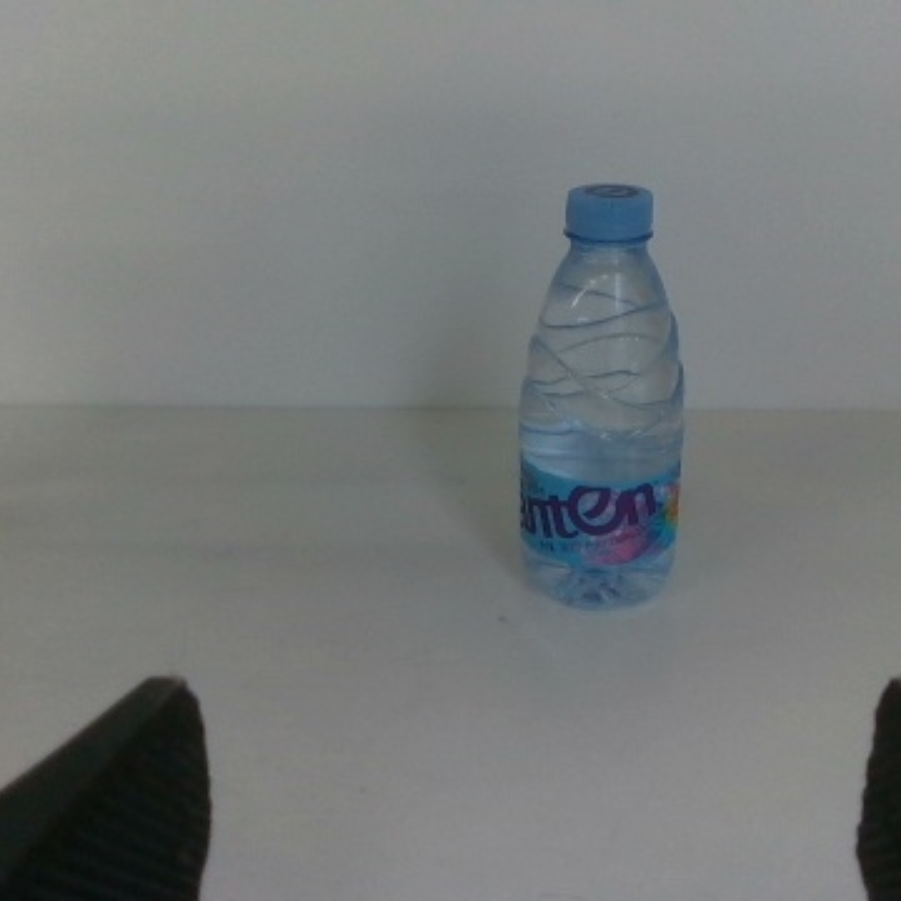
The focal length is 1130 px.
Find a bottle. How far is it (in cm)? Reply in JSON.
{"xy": [606, 384], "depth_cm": 42.2}
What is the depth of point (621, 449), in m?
0.428
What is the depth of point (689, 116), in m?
0.572
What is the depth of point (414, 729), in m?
0.392
